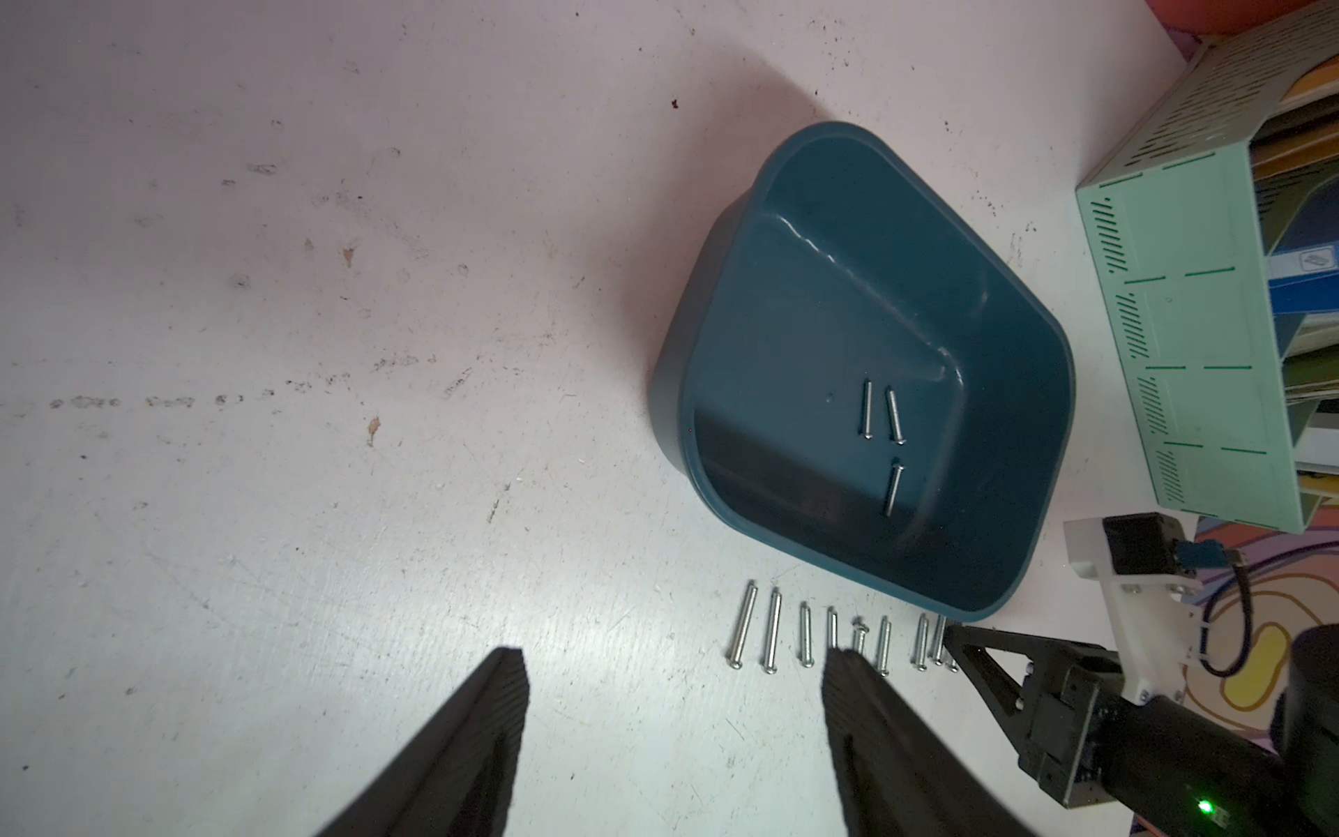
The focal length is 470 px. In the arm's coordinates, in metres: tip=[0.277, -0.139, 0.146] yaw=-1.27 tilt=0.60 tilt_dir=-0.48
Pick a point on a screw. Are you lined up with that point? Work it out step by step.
Screw: at (750, 591)
Going straight down, the gripper lands at: (544, 513)
Error right in the picture ~ 0.114 m
Error up in the picture ~ -0.055 m
Picture right, in the arm's axes = (cos(yaw), sin(yaw)) = (cos(-1.27), sin(-1.27)) = (0.296, -0.955)
Picture up, in the arm's axes = (-sin(yaw), cos(yaw)) = (0.955, 0.296)
Move = error right * picture right + error up * picture up = 0.114 * (0.296, -0.955) + (-0.055) * (0.955, 0.296) = (-0.019, -0.125) m
Goal = tip + move = (0.277, -0.139) + (-0.019, -0.125) = (0.258, -0.264) m
Distance to move = sqrt((-0.019)**2 + (-0.125)**2) = 0.126 m
Lined up (within 0.02 m)? 0.126 >= 0.02, so no
